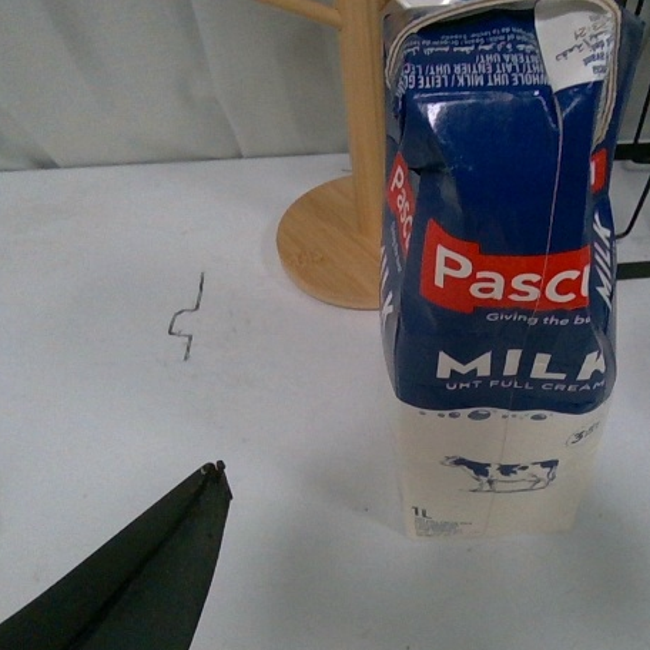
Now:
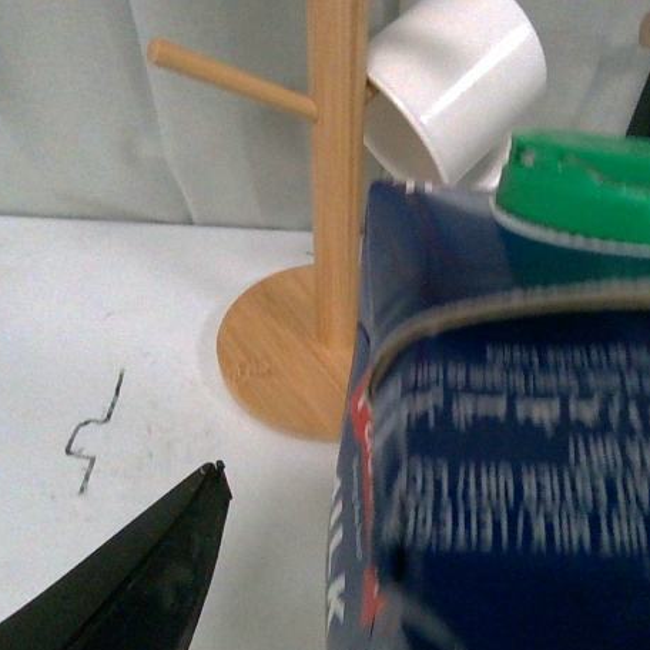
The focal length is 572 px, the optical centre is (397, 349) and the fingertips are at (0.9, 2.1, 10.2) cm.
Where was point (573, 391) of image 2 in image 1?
[481, 42]
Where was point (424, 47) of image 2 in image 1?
out of view
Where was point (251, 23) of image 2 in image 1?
out of view
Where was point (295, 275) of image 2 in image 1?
[335, 186]
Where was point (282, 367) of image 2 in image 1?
[332, 255]
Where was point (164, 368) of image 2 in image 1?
[236, 268]
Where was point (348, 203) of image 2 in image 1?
[373, 98]
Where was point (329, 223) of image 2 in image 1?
[360, 119]
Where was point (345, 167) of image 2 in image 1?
[368, 67]
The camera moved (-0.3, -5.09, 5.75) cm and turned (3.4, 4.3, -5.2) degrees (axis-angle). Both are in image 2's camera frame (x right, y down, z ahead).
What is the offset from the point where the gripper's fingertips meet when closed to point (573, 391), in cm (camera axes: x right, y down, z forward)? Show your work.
Same point in image 1: (481, 42)
Lens distortion: small
Without the rotation = (481, 42) rotated by (-3.4, -4.3, 5.2) degrees = (461, 94)
Shift in y = 94 - 391 = -297 px
Pixels from centre = 94 - 349 = -255 px
Depth = (focal length * move down - pixels from centre * move ahead) / shift = (572 * (-5.09) - (-255) * 5.75) / (-297) = (-2911.48 - (-1466.25)) / (-297) = -1445.23 / (-297) = 4.9 cm
Right of the camera = (x - centre x) * depth / focal length = (573 - 397) * 4.9 / 572 = 1.5 cm
Down from the camera = (y - centre y) * depth / focal length = (391 - 349) * 4.9 / 572 = 0.4 cm
Offset = (right, down, depth) - fingertips = (1.5, 0.4, 4.9) - (0.9, 2.1, 10.2) = (0.6, -1.7, -5.3) cm
Would the fingertips close on that exact spot? no
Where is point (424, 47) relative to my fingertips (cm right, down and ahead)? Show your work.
Same point in image 1: out of view, so can't triangulate
Depth ≈ 21.3 cm
Right of the camera = (x - centre x) * depth / focal length = (424 - 397) * 21.3 / 572 = 1.0 cm
Down from the camera = (y - centre y) * depth / focal length = (47 - 349) * 21.3 / 572 = -11.2 cm
Offset = (right, down, depth) - fingertips = (1.0, -11.2, 21.3) - (0.9, 2.1, 10.2) = (0.1, -13.3, 11.1) cm
Would the fingertips close on that exact spot? no
